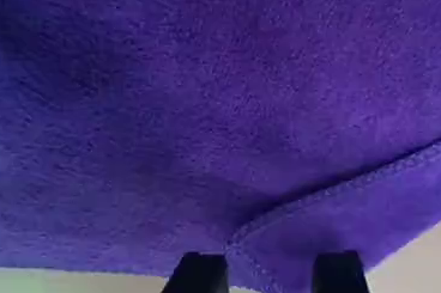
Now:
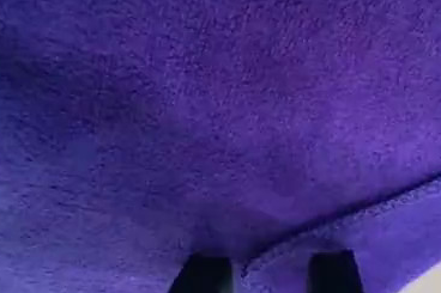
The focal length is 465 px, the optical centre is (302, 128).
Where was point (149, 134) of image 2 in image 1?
[142, 99]
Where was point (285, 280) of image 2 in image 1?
[270, 250]
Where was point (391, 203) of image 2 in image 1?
[371, 176]
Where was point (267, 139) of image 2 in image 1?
[254, 108]
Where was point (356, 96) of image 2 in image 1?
[338, 68]
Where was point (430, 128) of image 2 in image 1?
[408, 102]
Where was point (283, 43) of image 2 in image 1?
[270, 14]
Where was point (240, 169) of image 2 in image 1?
[228, 137]
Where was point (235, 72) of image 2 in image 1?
[224, 41]
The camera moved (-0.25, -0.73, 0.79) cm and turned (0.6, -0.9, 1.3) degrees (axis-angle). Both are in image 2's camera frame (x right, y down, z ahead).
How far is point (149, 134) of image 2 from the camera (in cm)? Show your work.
Match in image 1: (142, 99)
Lens distortion: small
Corrected for the turn = (142, 99) rotated by (-0.6, 0.9, -1.3) degrees = (150, 108)
Disparity in y = 108 - 134 = -26 px
Pixels from centre = 108 - 128 = -20 px
Depth = (focal length × move down - pixels from centre × move ahead) / disparity = (465 × (-0.73) - (-20) × 0.79) / (-26) = (-339.45 - (-15.8)) / (-26) = -323.65 / (-26) = 12.4 cm
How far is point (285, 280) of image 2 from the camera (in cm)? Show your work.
Match in image 1: (270, 250)
Lens distortion: small
Corrected for the turn = (270, 250) rotated by (-0.6, 0.9, -1.3) degrees = (280, 256)
Disparity in y = 256 - 280 = -24 px
Pixels from centre = 256 - 128 = 128 px
Depth = (focal length × move down - pixels from centre × move ahead) / disparity = (465 × (-0.73) - 128 × 0.79) / (-24) = (-339.45 - 101.12) / (-24) = -440.57 / (-24) = 18.4 cm
